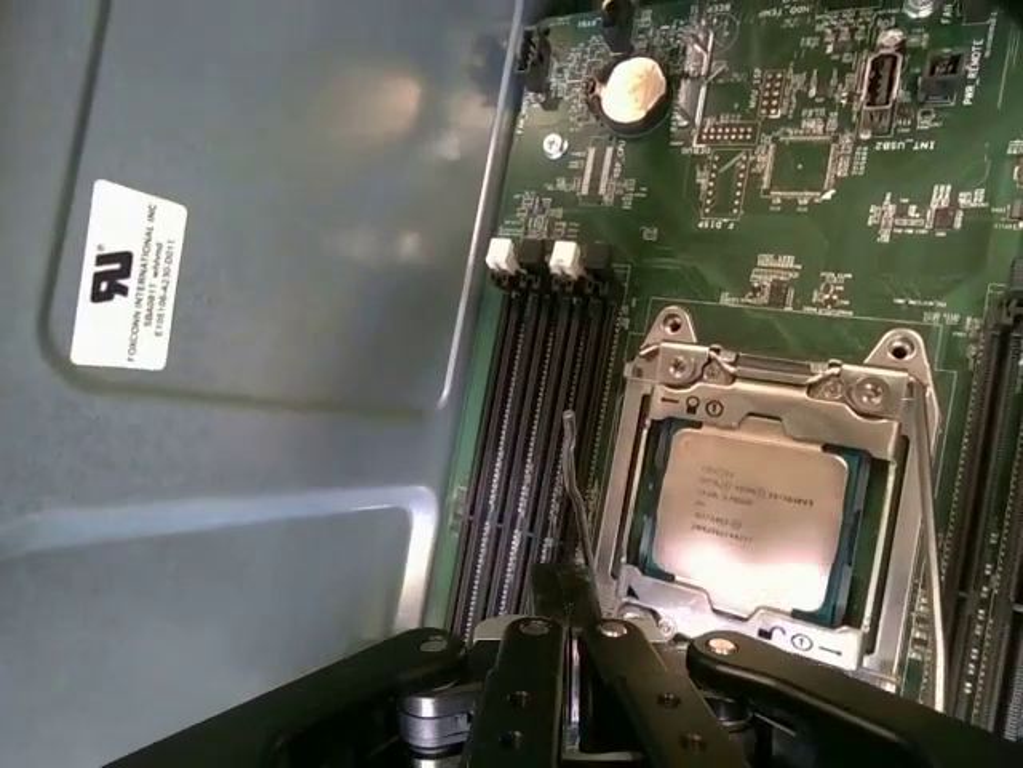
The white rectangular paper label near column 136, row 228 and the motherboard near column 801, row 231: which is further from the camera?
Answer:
motherboard
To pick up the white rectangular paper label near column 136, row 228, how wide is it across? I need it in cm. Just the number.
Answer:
1.5
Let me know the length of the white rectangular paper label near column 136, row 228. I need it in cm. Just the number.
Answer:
3.0
